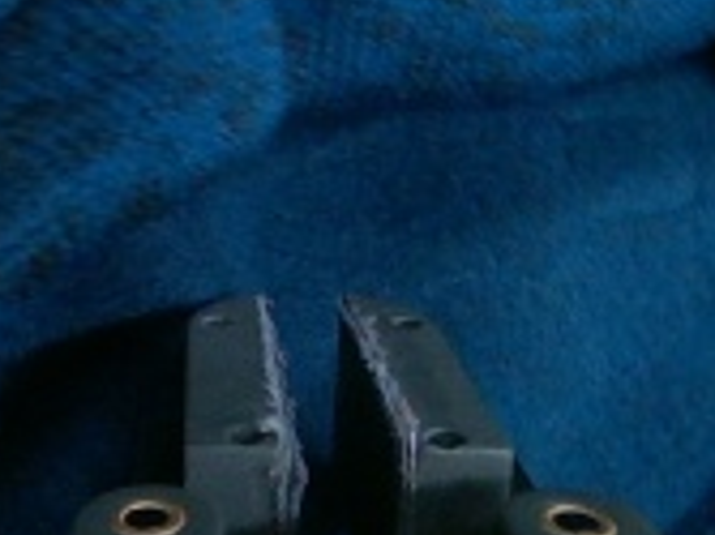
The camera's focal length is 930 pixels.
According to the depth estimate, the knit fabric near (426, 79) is 0.14 m from the camera.
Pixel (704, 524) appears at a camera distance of 0.15 m.
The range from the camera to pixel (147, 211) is 0.10 m.
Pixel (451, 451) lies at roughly 0.07 m from the camera.
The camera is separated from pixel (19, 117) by 0.10 m.
